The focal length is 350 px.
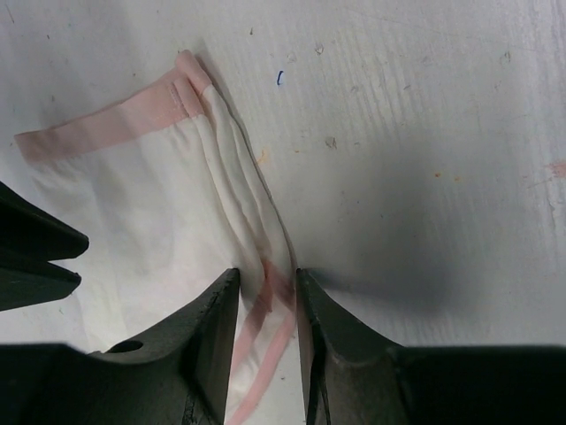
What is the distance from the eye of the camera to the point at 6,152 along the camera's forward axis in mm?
230

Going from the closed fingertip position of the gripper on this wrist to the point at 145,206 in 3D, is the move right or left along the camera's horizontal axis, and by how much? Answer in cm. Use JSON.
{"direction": "left", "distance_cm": 6.7}

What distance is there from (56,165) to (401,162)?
202 millimetres

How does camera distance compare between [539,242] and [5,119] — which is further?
[5,119]

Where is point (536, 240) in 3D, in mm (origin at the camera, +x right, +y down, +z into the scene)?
(77, 8, 105)

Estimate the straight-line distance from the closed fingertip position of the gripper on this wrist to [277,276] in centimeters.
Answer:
0.9

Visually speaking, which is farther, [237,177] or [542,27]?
[237,177]

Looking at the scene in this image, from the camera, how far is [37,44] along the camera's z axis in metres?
0.18

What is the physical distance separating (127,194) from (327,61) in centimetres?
12.8

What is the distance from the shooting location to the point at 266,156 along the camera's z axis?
14.0cm

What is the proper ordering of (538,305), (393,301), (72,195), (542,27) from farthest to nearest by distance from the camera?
(72,195) → (393,301) → (538,305) → (542,27)

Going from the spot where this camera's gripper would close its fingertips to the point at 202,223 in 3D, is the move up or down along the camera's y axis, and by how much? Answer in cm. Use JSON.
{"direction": "up", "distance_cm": 2.0}

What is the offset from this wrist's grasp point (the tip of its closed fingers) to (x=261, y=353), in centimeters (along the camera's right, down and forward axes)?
(-0.6, 4.7, 3.0)

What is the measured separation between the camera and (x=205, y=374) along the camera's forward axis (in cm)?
7.7

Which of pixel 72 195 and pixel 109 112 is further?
pixel 72 195

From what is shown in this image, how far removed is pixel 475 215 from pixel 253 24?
102 mm

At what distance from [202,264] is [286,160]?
0.246 feet

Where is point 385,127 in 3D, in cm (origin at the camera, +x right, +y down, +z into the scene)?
(3.2, -2.9, 11.6)

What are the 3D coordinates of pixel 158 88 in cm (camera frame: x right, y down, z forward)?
(-5.8, -5.7, 15.4)

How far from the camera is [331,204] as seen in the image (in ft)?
0.44

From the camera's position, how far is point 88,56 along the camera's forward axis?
0.17m

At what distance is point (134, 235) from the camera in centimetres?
19.3

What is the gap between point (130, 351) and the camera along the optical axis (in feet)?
0.21

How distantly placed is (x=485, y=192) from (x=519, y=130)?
0.02 m

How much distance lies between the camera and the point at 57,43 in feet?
0.57

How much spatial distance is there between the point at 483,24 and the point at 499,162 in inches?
1.55

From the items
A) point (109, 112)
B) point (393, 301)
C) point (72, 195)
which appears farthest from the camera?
point (72, 195)
